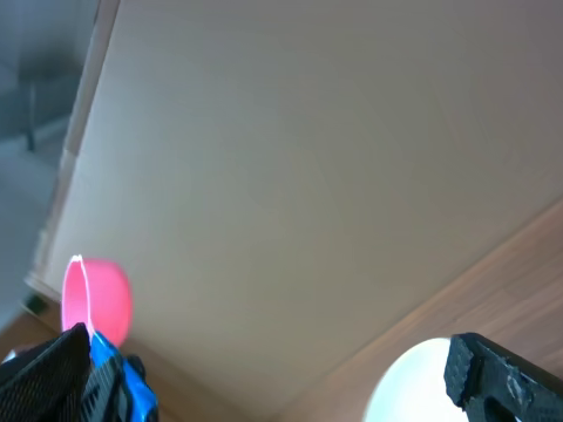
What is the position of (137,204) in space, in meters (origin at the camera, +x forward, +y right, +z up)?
(0.823, -0.314, 0.014)

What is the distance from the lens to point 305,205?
0.697 m

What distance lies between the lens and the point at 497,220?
0.605 m

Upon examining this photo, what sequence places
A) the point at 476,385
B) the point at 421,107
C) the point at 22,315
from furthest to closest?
the point at 22,315, the point at 421,107, the point at 476,385

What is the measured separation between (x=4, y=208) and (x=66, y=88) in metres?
0.912

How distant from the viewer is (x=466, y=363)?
0.091 m

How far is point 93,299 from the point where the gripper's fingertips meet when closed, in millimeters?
202

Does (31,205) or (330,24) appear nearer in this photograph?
(330,24)

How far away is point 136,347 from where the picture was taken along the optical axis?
1.093m

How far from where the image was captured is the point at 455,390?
0.312 feet

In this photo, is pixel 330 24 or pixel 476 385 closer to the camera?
pixel 476 385

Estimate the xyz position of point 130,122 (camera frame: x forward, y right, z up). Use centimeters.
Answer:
(72.4, -29.0, 17.1)

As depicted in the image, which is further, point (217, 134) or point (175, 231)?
point (175, 231)

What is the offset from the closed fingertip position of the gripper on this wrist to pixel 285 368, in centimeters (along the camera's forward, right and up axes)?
(84.8, 1.2, -35.7)

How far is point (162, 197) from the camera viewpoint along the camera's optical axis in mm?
791

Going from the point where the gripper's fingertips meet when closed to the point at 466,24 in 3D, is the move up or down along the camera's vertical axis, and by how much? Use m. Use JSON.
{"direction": "up", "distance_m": 0.275}

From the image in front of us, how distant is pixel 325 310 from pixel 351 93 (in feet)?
1.488

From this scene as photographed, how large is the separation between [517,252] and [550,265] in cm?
7.4

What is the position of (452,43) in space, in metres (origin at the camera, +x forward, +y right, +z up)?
(0.504, 0.226, 0.222)

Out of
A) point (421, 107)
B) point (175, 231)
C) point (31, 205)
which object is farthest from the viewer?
point (31, 205)

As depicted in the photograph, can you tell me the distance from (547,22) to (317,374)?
2.653ft

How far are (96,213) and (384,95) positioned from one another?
68.5 cm

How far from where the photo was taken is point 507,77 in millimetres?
505

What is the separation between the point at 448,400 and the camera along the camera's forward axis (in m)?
0.443

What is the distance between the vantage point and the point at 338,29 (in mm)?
536

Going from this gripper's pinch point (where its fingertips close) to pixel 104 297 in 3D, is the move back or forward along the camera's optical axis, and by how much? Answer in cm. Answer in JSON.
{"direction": "forward", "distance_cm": 16.1}
